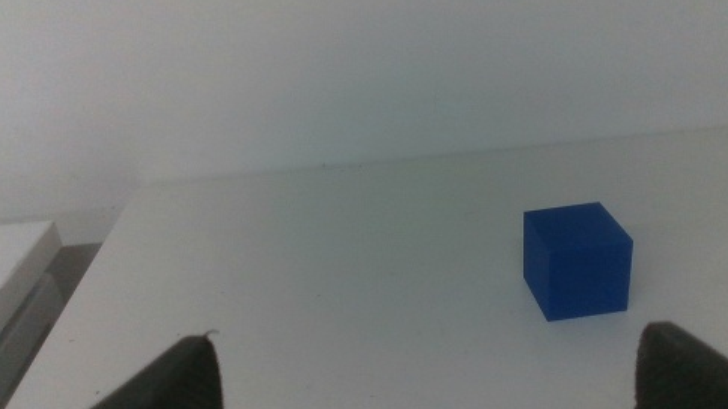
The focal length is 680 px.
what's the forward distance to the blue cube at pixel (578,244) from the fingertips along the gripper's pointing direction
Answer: ~0.252 metres
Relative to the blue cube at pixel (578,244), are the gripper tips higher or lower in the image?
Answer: lower
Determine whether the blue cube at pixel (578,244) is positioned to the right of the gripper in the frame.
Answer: yes
